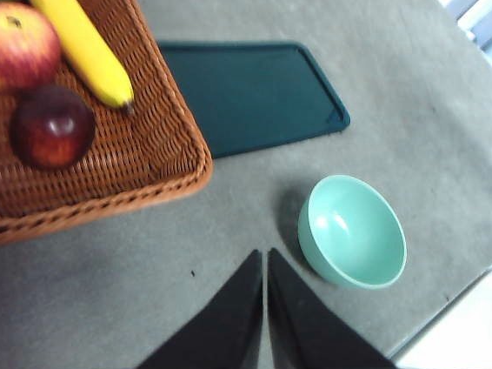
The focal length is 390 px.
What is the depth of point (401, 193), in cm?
54.9
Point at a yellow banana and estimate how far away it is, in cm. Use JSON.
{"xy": [72, 30], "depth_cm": 36.1}
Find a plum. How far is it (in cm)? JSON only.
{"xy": [52, 127], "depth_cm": 28.9}
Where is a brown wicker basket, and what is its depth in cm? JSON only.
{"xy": [163, 153], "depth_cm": 36.6}
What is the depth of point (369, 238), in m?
0.449
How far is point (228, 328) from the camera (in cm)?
7.9
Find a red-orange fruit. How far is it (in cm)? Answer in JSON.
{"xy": [15, 44], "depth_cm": 30.1}
